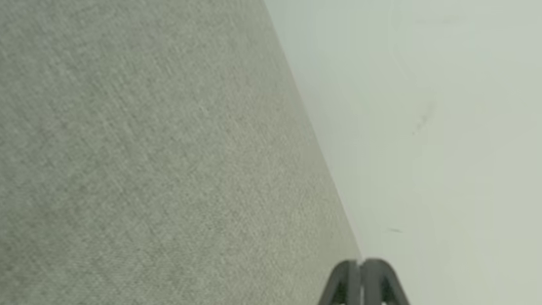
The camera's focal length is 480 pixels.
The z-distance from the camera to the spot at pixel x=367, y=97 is 58 cm.
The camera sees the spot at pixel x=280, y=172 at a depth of 29 cm.
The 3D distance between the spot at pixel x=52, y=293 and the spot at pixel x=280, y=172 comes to 16 cm.
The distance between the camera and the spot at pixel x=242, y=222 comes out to 24 cm.
